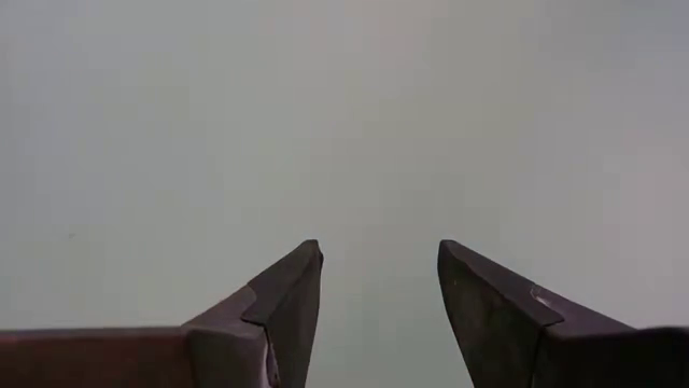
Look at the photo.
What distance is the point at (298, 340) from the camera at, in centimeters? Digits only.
7.8
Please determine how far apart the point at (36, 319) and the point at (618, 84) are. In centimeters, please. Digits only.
42.4
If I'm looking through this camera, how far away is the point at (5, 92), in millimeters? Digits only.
237
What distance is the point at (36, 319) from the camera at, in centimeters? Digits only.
18.4
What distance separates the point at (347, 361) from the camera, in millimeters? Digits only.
197
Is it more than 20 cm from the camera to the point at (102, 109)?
Yep.
